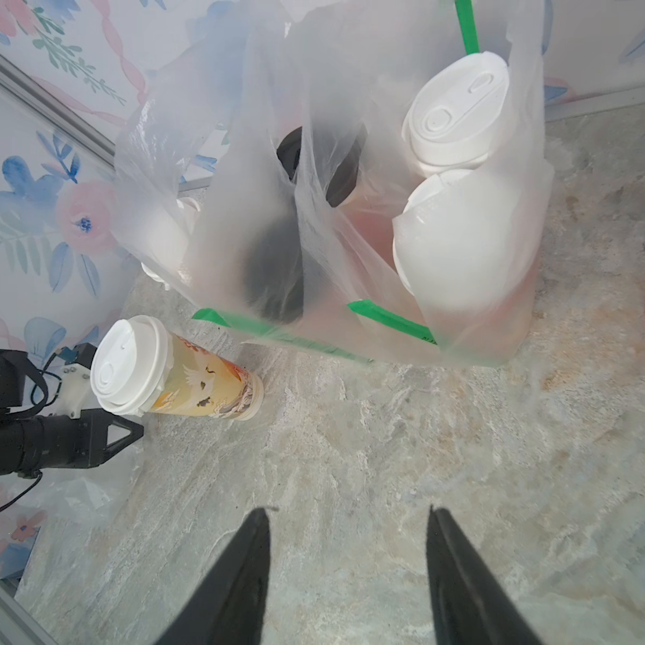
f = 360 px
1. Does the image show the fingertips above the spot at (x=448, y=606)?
Yes
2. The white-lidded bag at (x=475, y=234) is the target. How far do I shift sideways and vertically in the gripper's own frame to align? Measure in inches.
Right: 2.1 in, then up: 1.9 in
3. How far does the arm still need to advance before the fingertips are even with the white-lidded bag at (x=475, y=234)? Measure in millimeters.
Approximately 105 mm
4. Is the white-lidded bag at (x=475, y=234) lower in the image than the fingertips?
No
